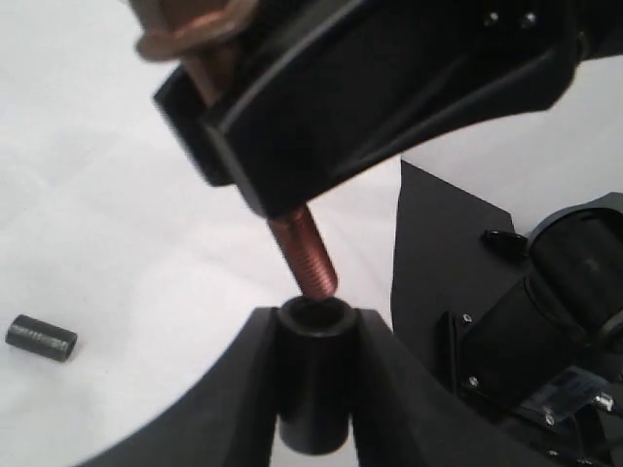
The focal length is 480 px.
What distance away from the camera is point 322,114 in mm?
75

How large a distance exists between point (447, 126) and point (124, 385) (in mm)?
267

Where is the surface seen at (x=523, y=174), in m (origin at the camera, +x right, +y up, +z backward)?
(0.281, 0.051, -0.645)

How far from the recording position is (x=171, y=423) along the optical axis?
2.70 inches

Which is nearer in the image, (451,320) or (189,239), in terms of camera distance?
(189,239)

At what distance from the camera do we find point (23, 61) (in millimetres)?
469

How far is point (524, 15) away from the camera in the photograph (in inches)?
2.83

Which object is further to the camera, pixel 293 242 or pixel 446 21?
pixel 293 242

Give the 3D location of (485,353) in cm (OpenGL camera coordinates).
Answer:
(13.7, -11.1, -38.2)

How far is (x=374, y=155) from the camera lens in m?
0.081

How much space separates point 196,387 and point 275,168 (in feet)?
0.127

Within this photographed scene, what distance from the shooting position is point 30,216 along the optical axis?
0.341m

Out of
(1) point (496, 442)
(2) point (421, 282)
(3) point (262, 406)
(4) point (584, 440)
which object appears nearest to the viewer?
(1) point (496, 442)

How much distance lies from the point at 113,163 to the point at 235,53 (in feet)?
1.229

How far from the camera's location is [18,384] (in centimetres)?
25.9

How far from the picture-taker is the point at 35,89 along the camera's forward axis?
0.445 metres

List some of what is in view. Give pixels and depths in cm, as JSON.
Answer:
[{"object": "bolt", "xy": [304, 258], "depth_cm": 9.7}, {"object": "black sleeve", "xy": [314, 389], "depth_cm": 10.4}]

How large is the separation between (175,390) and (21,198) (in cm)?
18.2
